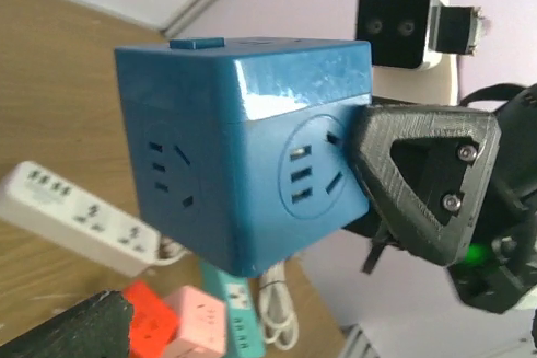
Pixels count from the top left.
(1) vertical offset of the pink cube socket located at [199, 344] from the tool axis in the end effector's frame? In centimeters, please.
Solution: Down by 26.7 cm.
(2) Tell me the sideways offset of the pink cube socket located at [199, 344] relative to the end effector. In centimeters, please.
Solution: Left by 12.5 cm.
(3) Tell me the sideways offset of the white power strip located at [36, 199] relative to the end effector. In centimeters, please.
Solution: Left by 26.7 cm.
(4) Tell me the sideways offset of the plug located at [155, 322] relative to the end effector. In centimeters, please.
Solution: Left by 15.5 cm.
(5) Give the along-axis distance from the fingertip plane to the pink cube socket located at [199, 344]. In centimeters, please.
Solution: 22.5 cm.
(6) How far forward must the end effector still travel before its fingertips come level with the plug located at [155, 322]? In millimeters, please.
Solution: 212 mm.
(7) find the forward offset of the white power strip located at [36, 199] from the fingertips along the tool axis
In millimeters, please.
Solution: 264 mm.
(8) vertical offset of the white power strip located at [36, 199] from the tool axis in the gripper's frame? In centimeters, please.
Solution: Down by 12.8 cm.
